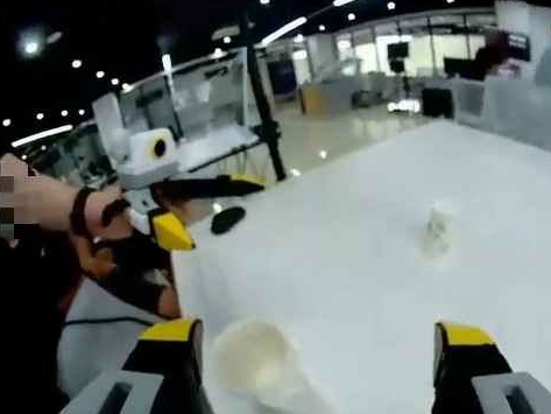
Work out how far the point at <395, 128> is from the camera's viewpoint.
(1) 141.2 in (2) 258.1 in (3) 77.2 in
(1) 141.2 in
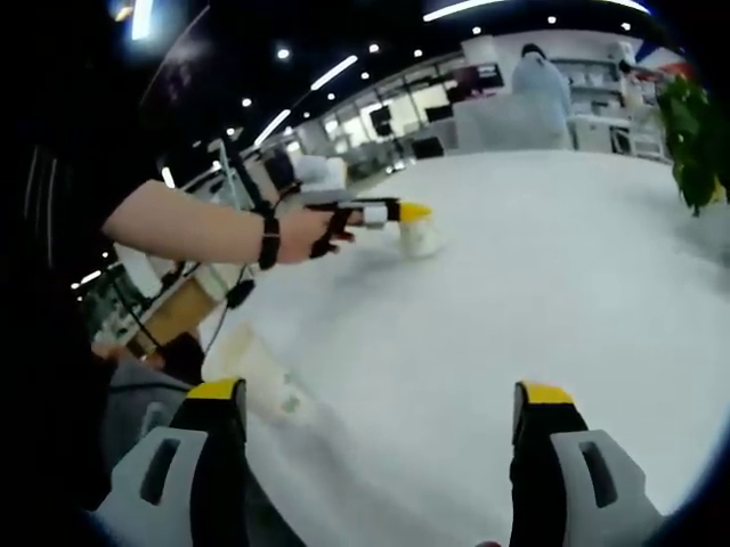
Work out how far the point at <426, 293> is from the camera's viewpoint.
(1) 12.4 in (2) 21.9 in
(1) 12.4 in
